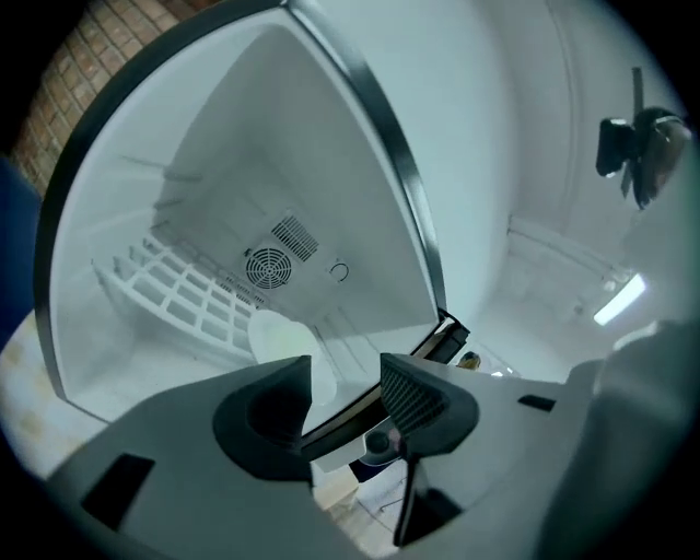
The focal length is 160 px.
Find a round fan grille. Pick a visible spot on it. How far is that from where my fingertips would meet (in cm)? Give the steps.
Where the fingertips would meet: at (359, 352), depth ≈ 11.0 cm
Round fan grille: at (268, 266), depth ≈ 27.5 cm
Ahead = object depth - fingertip depth = 27.5 - 11.0 = 16.5 cm
Right of the fingertips ≈ -14.9 cm
Down from the fingertips ≈ -7.1 cm
Total distance = √(ahead² + right² + down²) = √(16.5² + (-14.9)² + (-7.1)²) = 23.3 cm
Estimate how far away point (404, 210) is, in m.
0.109
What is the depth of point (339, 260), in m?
0.347
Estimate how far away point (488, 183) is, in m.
0.683
